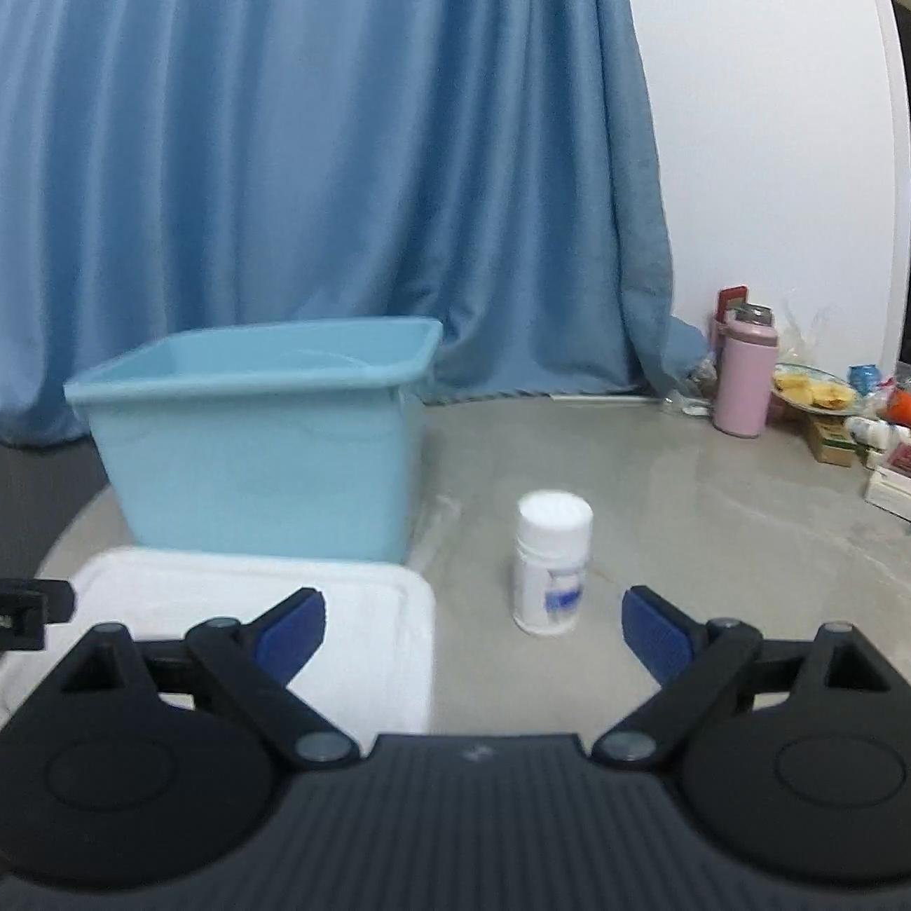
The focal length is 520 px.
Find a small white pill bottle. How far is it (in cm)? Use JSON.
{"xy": [553, 565], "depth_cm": 31.9}
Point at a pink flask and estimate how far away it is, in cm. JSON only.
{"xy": [745, 378], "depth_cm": 66.2}
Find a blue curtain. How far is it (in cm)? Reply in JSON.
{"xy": [272, 175], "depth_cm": 68.9}
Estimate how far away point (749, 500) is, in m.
0.522
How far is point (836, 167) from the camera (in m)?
0.757
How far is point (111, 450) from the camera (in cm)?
35.6
